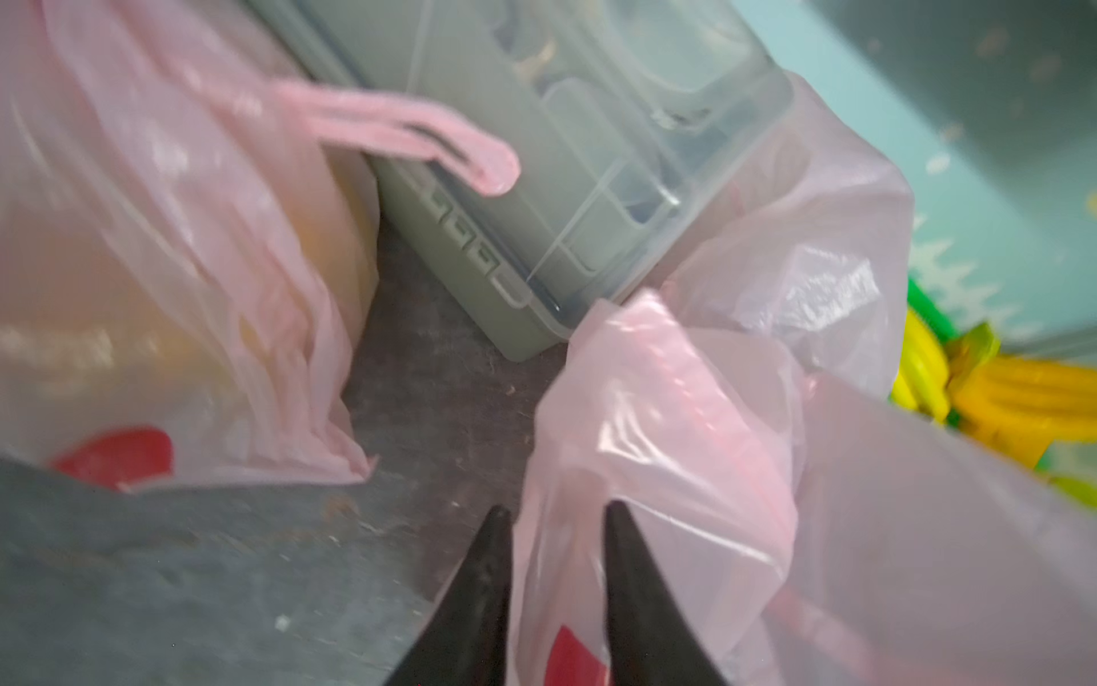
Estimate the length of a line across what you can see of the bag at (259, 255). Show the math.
Actual size ≈ 16.4 cm
Edges: (259, 72), (259, 481)
Apparent size = 481 − 72 = 409 px
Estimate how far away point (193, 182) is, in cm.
12.2
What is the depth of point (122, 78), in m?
0.110
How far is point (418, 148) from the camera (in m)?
0.183
